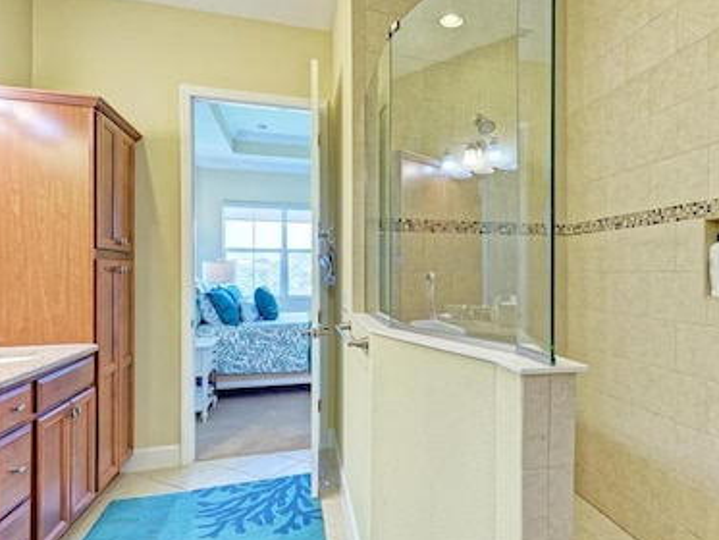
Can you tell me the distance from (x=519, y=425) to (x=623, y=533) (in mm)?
1608

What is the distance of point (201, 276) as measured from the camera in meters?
6.86

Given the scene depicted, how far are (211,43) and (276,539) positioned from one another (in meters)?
2.84

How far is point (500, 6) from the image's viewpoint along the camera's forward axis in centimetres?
163

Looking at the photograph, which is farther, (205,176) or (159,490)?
(205,176)

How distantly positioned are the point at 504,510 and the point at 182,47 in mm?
3217

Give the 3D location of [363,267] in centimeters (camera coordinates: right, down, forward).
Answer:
(4, -1, 235)

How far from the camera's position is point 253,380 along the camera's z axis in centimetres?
479

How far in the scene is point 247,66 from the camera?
10.7ft

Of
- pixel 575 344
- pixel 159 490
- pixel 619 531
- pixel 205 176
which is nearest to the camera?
pixel 619 531

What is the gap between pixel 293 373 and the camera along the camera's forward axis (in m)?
4.86

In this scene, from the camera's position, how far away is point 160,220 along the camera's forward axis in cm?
323

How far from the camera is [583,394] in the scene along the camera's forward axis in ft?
7.60

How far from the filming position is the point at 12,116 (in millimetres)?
2556

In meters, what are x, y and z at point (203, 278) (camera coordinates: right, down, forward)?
(-1.88, 0.11, 6.61)

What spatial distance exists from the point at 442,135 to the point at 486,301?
2.83 feet

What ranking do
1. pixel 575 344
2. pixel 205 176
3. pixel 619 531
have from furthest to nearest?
pixel 205 176
pixel 575 344
pixel 619 531

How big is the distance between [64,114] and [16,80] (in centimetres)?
68

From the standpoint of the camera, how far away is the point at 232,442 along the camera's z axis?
3565 millimetres

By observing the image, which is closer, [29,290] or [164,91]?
[29,290]

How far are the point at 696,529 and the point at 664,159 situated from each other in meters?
1.44

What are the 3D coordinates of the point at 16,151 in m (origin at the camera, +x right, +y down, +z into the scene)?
(-1.53, -0.55, 2.56)
